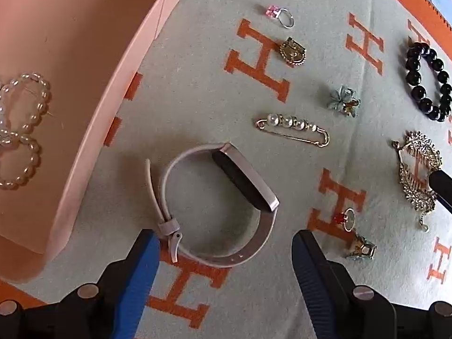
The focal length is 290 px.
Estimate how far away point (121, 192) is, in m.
0.146
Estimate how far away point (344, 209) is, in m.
0.189
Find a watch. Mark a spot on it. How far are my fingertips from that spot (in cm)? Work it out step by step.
Where the fingertips would meet: pixel (221, 239), depth ≈ 13.1 cm
Watch: pixel (224, 156), depth ≈ 15.2 cm
Forward = object depth - fingertip depth = 15.2 - 13.1 = 2.1 cm
Right of the fingertips ≈ 0.2 cm
Down from the fingertips ≈ -3.9 cm
Total distance = √(forward² + right² + down²) = √(2.1² + 0.2² + (-3.9)²) = 4.4 cm
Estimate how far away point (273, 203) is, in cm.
15.3
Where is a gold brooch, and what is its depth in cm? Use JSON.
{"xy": [417, 145], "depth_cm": 22.5}
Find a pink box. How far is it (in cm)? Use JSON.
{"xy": [29, 3], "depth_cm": 13.0}
